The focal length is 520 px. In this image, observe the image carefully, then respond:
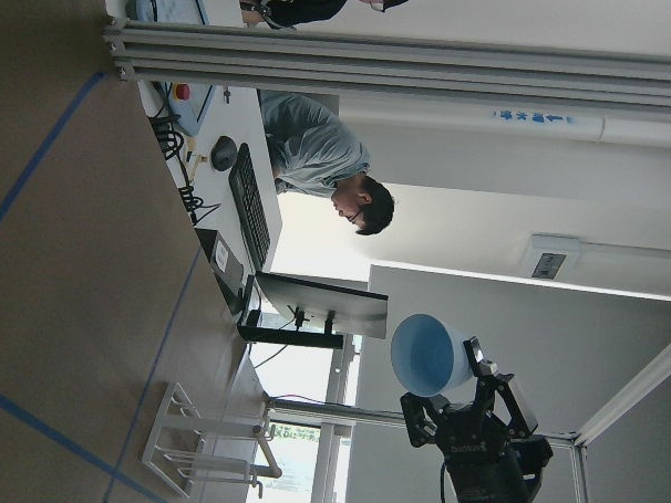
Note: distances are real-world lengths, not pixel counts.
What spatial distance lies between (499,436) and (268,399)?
42.68 inches

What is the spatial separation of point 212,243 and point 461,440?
0.707 meters

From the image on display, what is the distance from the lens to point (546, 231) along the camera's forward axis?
103.48 inches

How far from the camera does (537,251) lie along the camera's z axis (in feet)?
8.710

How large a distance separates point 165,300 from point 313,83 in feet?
1.440

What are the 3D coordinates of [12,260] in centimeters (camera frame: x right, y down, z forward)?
(-31.0, 0.8, 49.5)

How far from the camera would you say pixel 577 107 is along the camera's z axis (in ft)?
1.842

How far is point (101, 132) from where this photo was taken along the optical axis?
0.612 meters

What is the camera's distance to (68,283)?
582 millimetres

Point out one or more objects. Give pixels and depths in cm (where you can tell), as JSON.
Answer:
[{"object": "cup", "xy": [427, 354], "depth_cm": 59.6}, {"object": "rack", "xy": [206, 453]}]

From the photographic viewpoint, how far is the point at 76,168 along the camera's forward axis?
0.576 meters

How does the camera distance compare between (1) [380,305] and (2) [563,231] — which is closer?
(1) [380,305]

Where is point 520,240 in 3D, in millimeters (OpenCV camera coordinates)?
(984, -59, 2725)

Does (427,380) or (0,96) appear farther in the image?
(427,380)

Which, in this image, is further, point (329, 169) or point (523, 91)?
point (329, 169)

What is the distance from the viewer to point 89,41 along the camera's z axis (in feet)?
1.868

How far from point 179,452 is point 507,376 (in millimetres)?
599

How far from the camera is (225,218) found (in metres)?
1.363
